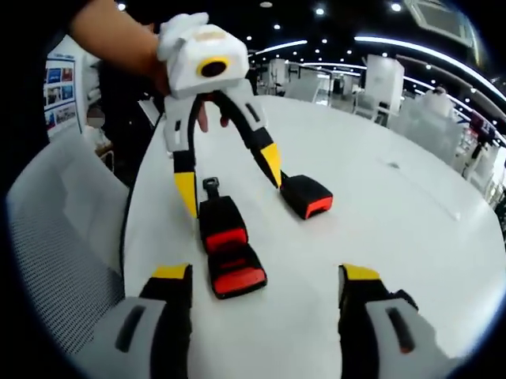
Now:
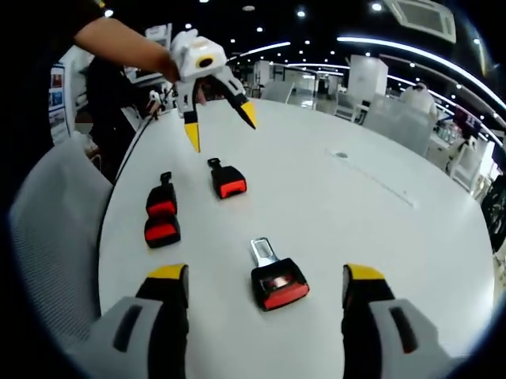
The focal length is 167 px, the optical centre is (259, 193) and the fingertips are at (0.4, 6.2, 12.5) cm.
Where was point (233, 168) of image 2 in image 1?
[308, 178]
